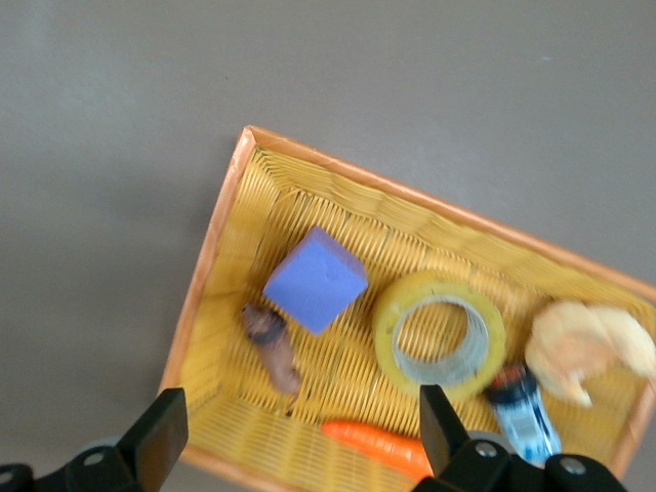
Going straight to the purple cube at pixel (x=320, y=279) from the tape, does the wrist move toward the image's left or right side?
(A) right
(B) left
B
With zero at the image's left edge, would a horizontal ruler reading at the purple cube at pixel (x=320, y=279) exceed one at the tape?
(A) yes
(B) no
B
If the orange toy carrot were slid right in the camera's view with the gripper held still, would the two get closer?
(A) no
(B) yes
A
Which direction, right or left, in the camera's frame, would you tell someone to slide the gripper so it sits level with the orange toy carrot side to side?
(A) left
(B) right
B
If the robot collected items in top-down order as shown in the photo, which of the tape or the orange toy carrot would be collected earlier?
(A) the orange toy carrot
(B) the tape
B
